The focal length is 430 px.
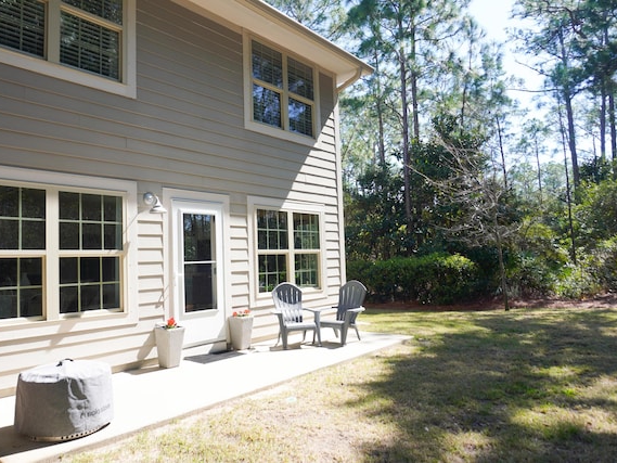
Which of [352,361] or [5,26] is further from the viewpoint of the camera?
[352,361]

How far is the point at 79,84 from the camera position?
4.36 m

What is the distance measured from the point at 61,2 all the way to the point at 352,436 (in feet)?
16.0

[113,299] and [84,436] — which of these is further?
[113,299]

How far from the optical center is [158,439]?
9.57 feet

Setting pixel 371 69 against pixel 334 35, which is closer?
pixel 371 69

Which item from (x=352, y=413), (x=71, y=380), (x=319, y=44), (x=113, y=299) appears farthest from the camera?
(x=319, y=44)

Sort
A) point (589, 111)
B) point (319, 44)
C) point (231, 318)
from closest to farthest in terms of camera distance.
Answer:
1. point (231, 318)
2. point (319, 44)
3. point (589, 111)

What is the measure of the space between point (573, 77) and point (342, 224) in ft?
18.9

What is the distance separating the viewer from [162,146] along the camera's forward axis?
5.08m

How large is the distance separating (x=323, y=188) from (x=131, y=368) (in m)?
4.28

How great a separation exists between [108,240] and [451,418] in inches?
145

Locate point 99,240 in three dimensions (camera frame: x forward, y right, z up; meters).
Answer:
(4.45, -2.18, -0.09)

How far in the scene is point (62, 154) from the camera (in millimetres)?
4183

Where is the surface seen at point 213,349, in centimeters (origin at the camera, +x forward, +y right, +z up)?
(546, -121, -150)

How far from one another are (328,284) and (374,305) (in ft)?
16.0

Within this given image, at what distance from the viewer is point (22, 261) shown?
3.90 m

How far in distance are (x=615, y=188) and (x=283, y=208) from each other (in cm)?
1258

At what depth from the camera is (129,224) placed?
15.3ft

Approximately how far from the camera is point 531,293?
10838 millimetres

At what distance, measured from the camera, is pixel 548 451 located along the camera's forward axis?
2.77 m

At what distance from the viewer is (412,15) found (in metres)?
13.5

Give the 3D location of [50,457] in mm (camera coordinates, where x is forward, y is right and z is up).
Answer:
(2601, -1577, -1378)
